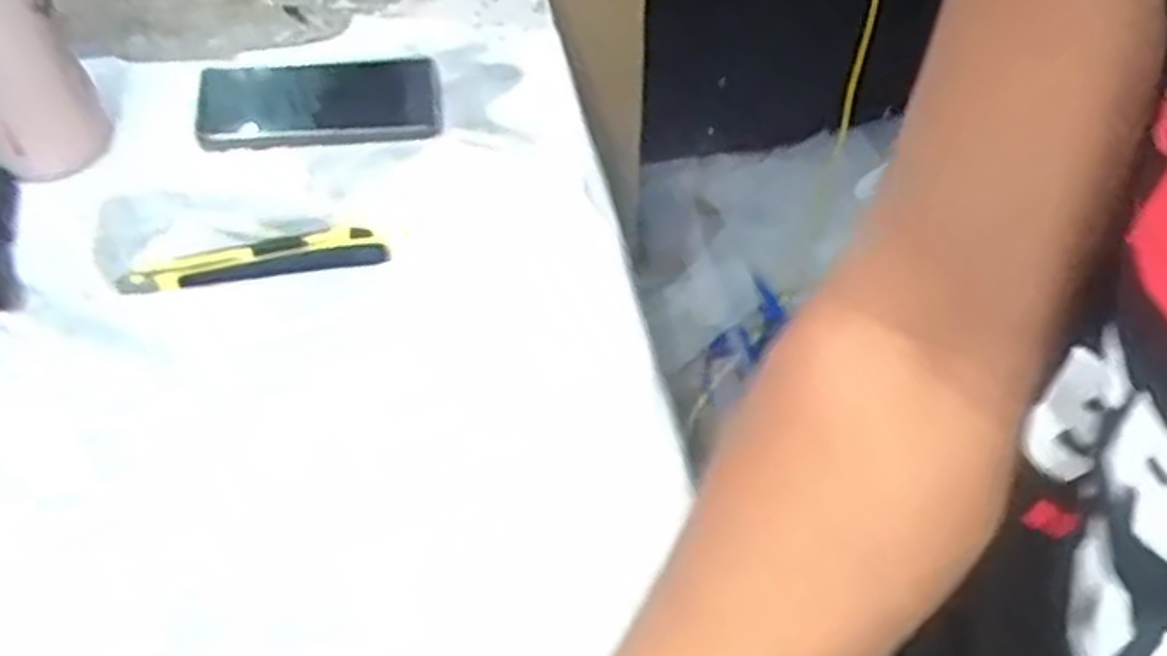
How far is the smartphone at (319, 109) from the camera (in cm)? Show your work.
Opposite edges: (196, 109), (440, 99)
True size across the line of sight ≈ 17.3 cm
Apparent size = √((440 − 196)² + (109 − 99)²) = 244 px
Focal length ≈ 1060 px
Depth = focal length × true size / apparent size = 1060 × 17.3 / 244 = 75.2 cm
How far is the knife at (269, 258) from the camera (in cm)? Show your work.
Opposite edges: (115, 280), (388, 245)
True size across the line of sight ≈ 17.6 cm
Apparent size = √((388 − 115)² + (280 − 245)²) = 275 px
Depth = focal length × true size / apparent size = 1060 × 17.6 / 275 = 67.8 cm
